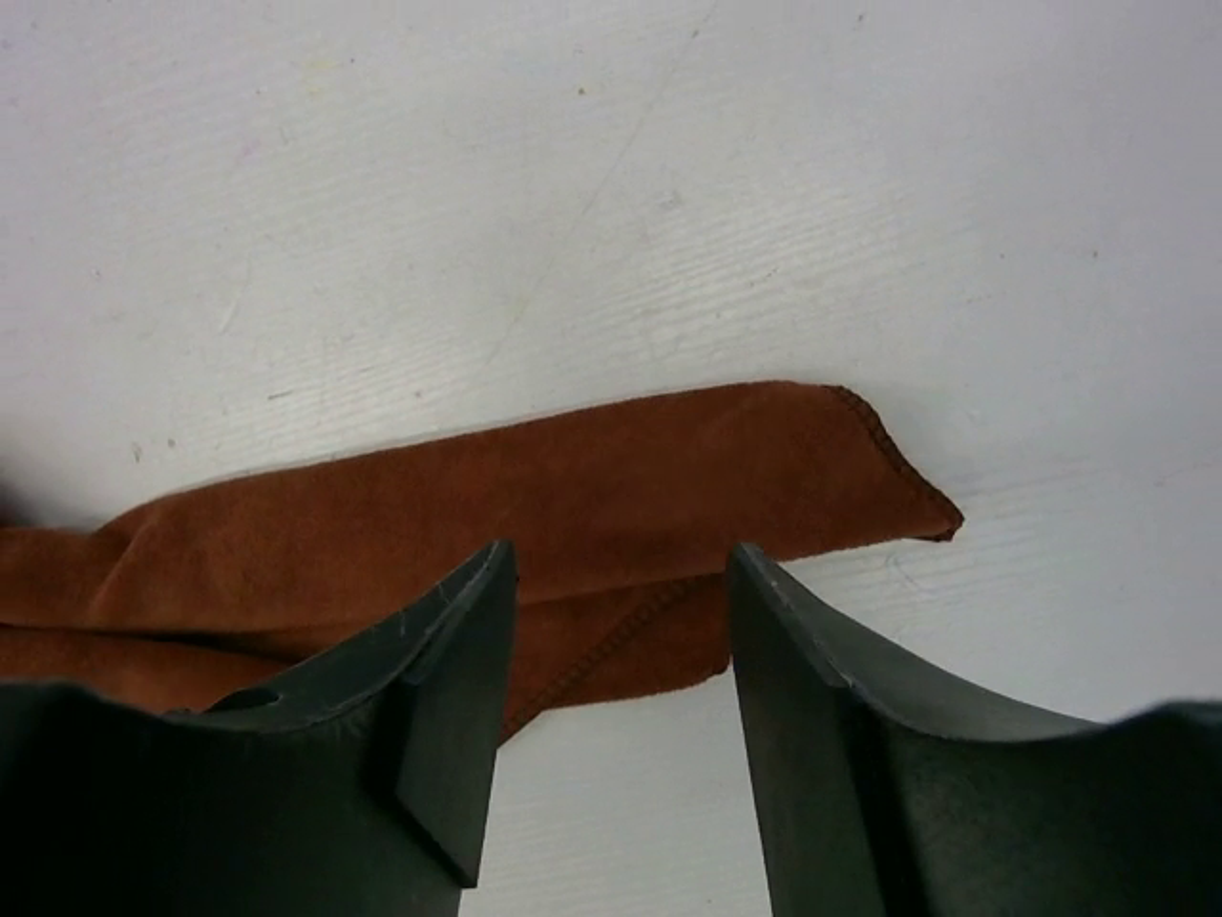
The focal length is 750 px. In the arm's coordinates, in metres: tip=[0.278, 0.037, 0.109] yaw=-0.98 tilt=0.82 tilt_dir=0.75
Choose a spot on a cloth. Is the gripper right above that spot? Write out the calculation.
Cloth: at (172, 606)
Going straight down, the gripper lands at: (670, 507)
Gap right in the image ≈ -0.174 m
Gap up in the image ≈ -0.037 m
Image right, in the arm's axes = (cos(yaw), sin(yaw)) = (cos(-0.98), sin(-0.98)) = (0.557, -0.830)
Image up, in the arm's axes = (-sin(yaw), cos(yaw)) = (0.830, 0.557)
Move = gap right × image right + gap up × image up = -0.174 × (0.557, -0.830) + (-0.037) × (0.830, 0.557) = (-0.128, 0.124) m
New position = tip + move = (0.278, 0.037) + (-0.128, 0.124) = (0.150, 0.161) m
Distance to move = √((-0.128)² + 0.124²) = 0.178 m
Lined up (within 0.02 m)? 0.178 ≥ 0.02, so no
